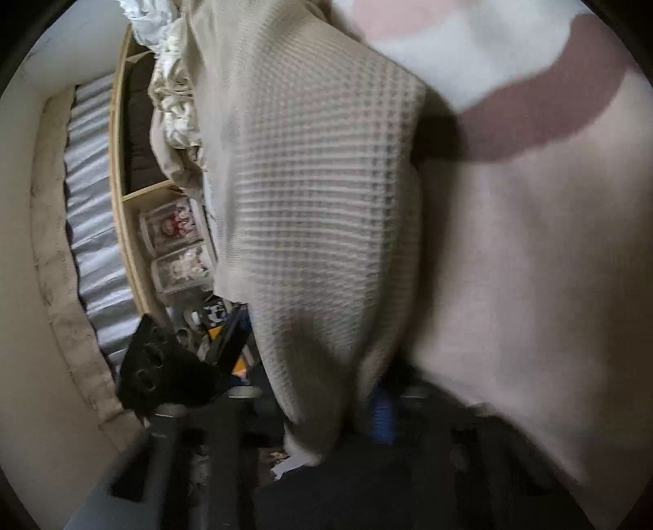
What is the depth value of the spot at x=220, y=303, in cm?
75.0 centimeters
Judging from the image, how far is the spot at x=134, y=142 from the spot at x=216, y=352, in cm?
83.2 centimeters
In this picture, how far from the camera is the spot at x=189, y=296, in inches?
29.6 inches
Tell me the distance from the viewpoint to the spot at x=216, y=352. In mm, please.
209 millimeters
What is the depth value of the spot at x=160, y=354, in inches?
6.9 inches
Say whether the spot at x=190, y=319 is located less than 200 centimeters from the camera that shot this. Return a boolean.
True
